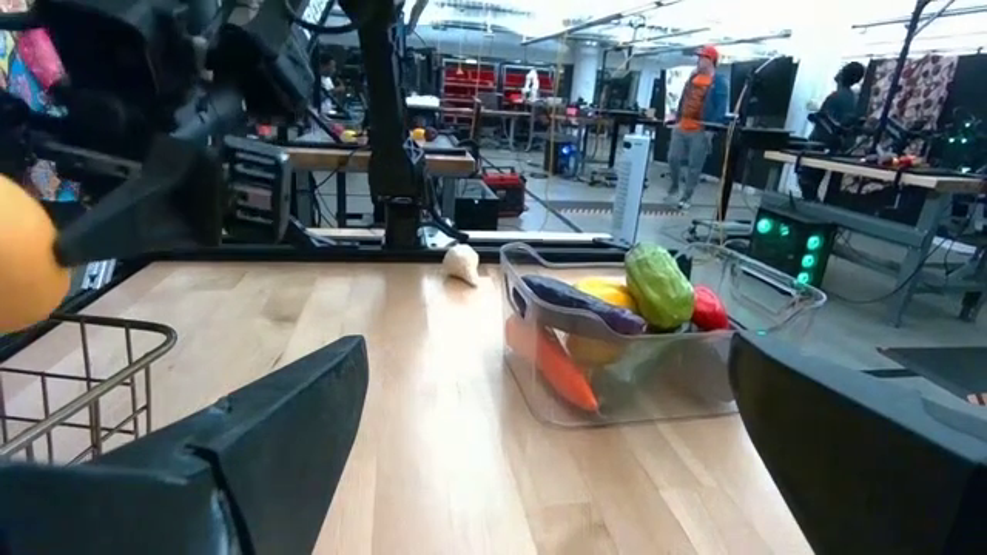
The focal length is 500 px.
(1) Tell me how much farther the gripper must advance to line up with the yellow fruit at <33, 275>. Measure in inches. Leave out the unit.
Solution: 3.1
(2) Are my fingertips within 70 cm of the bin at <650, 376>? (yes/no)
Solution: yes
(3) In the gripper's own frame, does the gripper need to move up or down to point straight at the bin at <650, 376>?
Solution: down
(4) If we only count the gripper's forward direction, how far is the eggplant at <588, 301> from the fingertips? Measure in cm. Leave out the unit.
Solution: 28.5
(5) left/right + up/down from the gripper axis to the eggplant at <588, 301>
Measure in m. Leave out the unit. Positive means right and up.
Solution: (0.068, -0.105)
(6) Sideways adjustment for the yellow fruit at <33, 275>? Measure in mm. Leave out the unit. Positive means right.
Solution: -182
